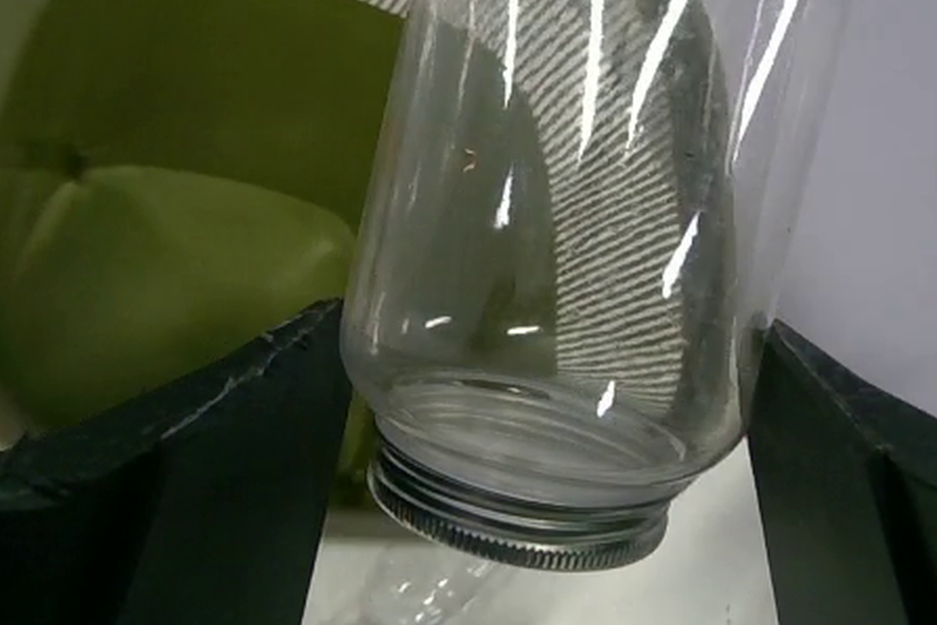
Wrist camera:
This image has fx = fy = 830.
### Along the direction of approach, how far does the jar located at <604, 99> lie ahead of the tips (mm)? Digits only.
27

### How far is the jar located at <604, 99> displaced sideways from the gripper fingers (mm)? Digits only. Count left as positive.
-10

